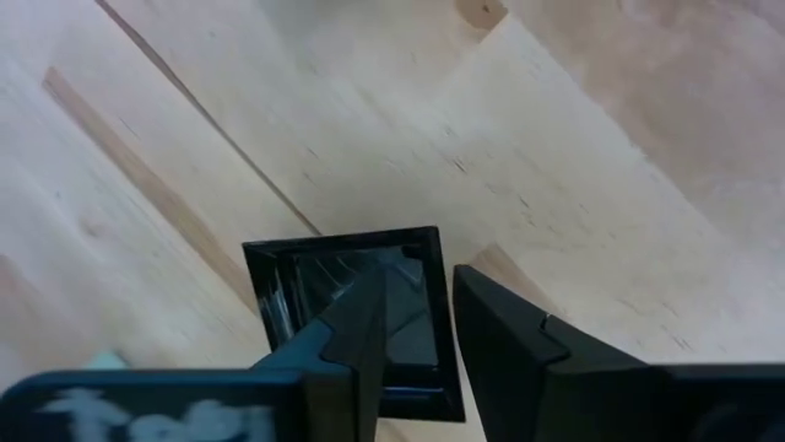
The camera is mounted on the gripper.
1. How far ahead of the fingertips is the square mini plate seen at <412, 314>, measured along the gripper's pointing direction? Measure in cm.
Approx. 0.9 cm.
